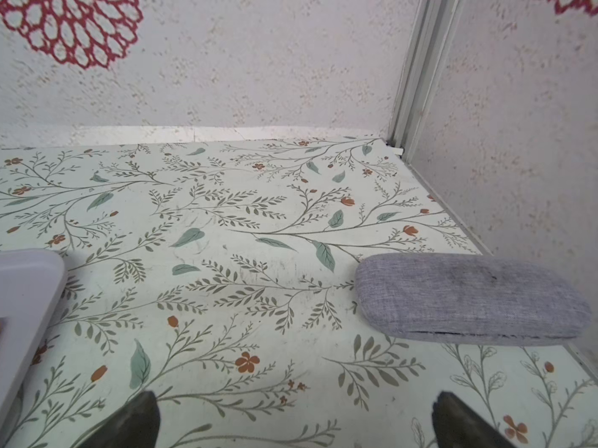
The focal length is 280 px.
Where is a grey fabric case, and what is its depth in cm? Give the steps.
Location: (457, 298)
Edge pixels: (356, 293), (588, 304)
Size in the image = √((588 − 356)² + (304 − 293)²) = 232 px
True size ≈ 15.7 cm
Distance = focal length × true size / size in the image = 280 × 15.7 / 232 = 18.9 cm
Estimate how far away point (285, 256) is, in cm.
26.2
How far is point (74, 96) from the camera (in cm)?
39.3
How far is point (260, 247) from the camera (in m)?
0.268
